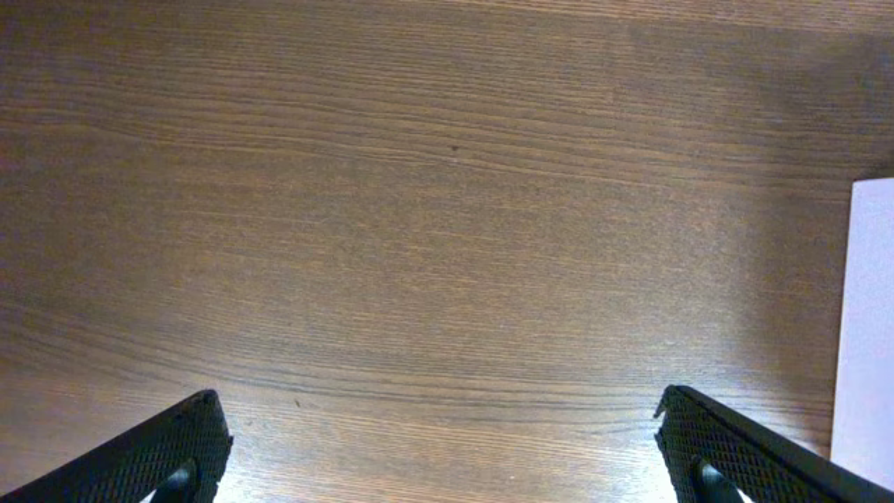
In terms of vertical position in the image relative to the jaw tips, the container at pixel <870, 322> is further up.
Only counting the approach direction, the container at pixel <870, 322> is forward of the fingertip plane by 6.7 inches.
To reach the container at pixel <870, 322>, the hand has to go right.
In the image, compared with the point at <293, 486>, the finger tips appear higher.
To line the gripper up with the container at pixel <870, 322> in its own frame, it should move 10.8 inches to the right and 3.8 inches down.
